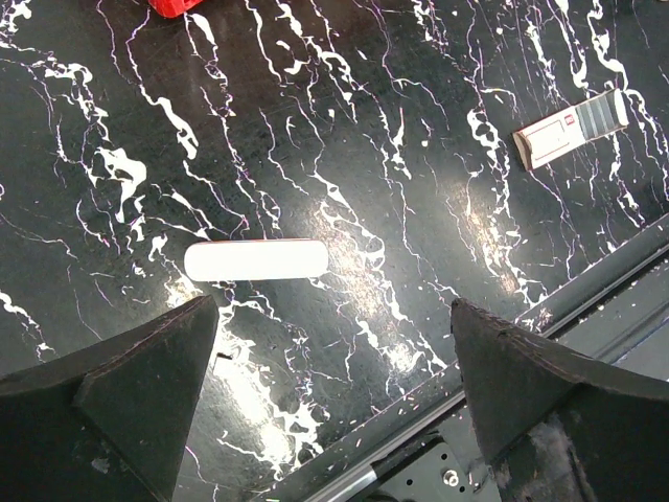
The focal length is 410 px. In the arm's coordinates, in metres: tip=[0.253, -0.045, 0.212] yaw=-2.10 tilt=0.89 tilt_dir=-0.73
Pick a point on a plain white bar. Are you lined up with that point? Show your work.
Plain white bar: pixel (277, 258)
Going straight down, the gripper lands at: (282, 280)
Gap right in the picture ≈ -0.005 m
Gap up in the picture ≈ 0.016 m
Picture right, in the arm's axes = (cos(yaw), sin(yaw)) = (cos(-2.10), sin(-2.10)) = (-0.505, -0.863)
Picture up, in the arm's axes = (-sin(yaw), cos(yaw)) = (0.863, -0.505)
Move = gap right × picture right + gap up × picture up = -0.005 × (-0.505, -0.863) + 0.016 × (0.863, -0.505) = (0.016, -0.004) m
New position = tip + move = (0.253, -0.045) + (0.016, -0.004) = (0.269, -0.049) m
Distance to move = √(0.016² + (-0.004)²) = 0.016 m
Lined up (within 0.02 m)? 0.016 < 0.02, so yes
